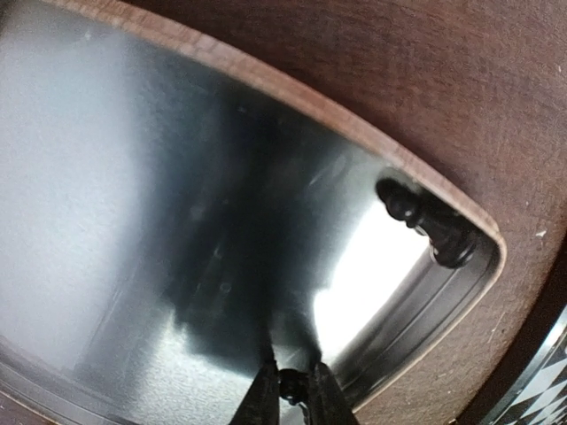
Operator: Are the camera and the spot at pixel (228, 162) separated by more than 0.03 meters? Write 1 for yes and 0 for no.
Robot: 1
